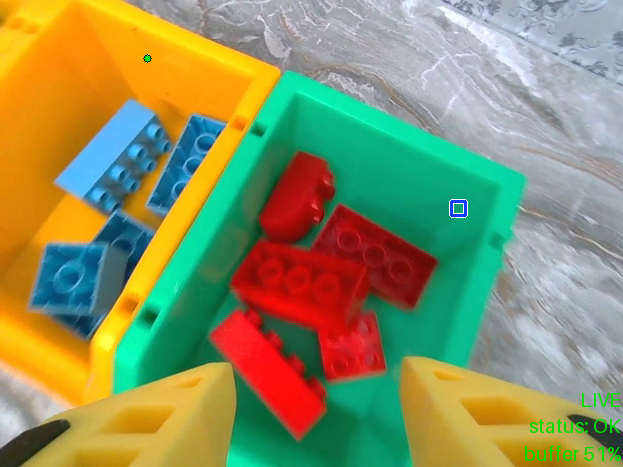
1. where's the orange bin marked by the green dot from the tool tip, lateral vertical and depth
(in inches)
3.5 to the left, 2.8 up, 6.0 forward
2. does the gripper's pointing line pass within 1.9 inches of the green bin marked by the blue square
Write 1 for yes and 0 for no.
0
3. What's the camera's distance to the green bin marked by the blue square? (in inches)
7.3
